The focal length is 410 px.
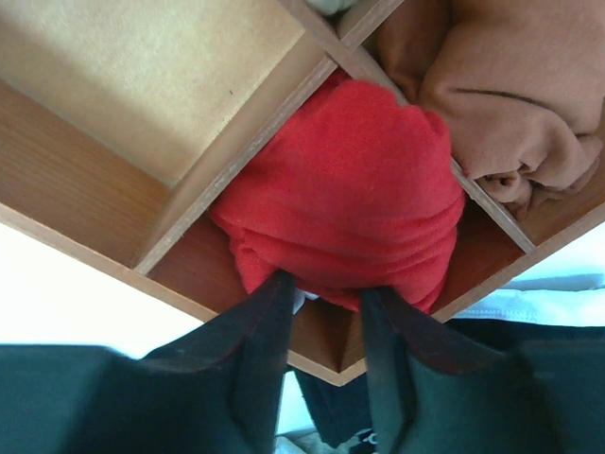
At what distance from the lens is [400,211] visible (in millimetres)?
99

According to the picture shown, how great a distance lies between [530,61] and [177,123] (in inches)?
4.36

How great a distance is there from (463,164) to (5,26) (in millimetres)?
137

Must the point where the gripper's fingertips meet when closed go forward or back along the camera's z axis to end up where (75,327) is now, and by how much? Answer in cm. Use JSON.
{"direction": "forward", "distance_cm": 5.7}

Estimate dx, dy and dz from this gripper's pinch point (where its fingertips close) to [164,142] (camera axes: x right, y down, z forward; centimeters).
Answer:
(-5.7, -4.8, 0.0)

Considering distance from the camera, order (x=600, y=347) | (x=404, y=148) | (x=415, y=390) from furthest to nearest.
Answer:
(x=404, y=148) → (x=415, y=390) → (x=600, y=347)

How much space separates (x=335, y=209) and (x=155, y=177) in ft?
0.28

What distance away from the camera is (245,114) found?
0.413 ft

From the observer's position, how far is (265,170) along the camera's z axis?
109 millimetres

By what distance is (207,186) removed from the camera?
0.11 meters

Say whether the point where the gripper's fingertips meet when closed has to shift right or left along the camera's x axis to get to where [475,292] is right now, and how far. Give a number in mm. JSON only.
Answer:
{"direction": "right", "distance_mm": 51}

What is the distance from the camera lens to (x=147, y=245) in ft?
0.42

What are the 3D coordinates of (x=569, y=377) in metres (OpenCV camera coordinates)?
(0.021, 0.012, 0.031)

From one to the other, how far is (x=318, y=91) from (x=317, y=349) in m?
0.10

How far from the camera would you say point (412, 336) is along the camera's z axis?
8.2 cm

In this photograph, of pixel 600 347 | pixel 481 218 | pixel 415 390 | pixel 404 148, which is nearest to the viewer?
pixel 600 347

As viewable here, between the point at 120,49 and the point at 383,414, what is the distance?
131 mm

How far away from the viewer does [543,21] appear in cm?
9.1

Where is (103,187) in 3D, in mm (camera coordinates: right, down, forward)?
(-64, -13, 138)

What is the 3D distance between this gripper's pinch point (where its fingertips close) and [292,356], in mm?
31

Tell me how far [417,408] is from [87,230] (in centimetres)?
10.3

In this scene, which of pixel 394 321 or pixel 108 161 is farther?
pixel 108 161

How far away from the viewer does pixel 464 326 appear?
202mm

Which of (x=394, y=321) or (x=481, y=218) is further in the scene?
(x=481, y=218)

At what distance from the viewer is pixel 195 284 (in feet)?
0.45

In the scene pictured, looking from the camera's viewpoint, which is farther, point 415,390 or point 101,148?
point 101,148

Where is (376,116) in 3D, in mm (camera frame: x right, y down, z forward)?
(17, -25, 92)
